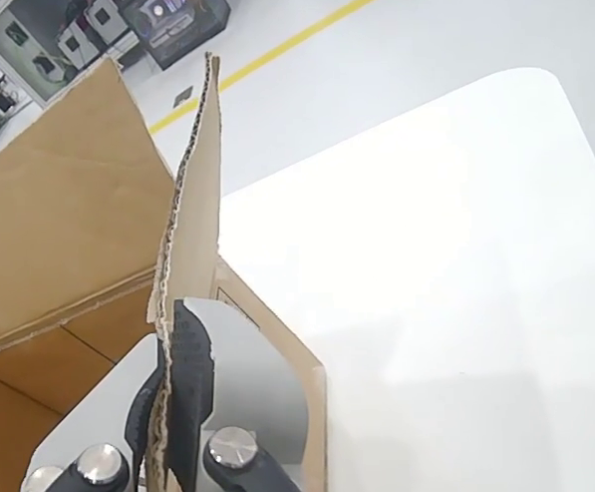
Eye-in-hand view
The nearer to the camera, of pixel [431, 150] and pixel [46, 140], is pixel [46, 140].
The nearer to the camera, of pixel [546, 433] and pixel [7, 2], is pixel [546, 433].
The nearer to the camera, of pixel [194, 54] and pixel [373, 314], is pixel [373, 314].
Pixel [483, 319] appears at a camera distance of 37.0 centimetres.
